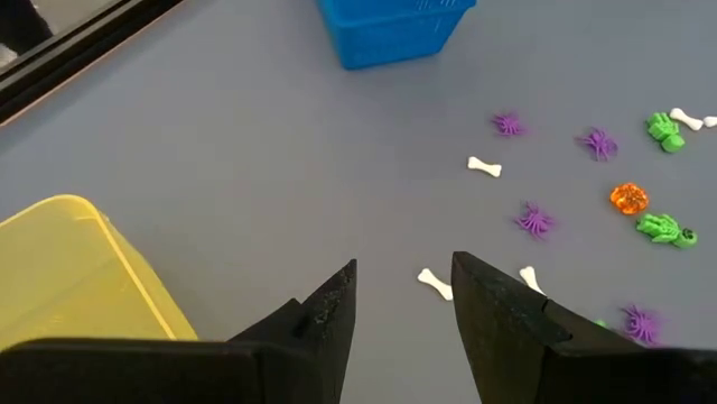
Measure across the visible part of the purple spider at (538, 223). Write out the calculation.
Physical size ≈ 1.9 cm
Opposite edges: (525, 213), (547, 230)
Apparent size = √((547 − 525)² + (230 − 213)²) = 28 px
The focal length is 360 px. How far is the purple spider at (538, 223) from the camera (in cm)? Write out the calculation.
Distance = focal length × physical size / apparent size = 360 × 1.9 / 28 = 24.4 cm
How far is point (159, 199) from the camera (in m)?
0.249
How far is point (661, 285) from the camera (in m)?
0.245
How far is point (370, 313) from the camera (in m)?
0.225
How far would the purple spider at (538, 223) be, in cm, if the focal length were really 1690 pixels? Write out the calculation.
Distance = focal length × physical size / apparent size = 1690 × 1.9 / 28 = 114.7 cm
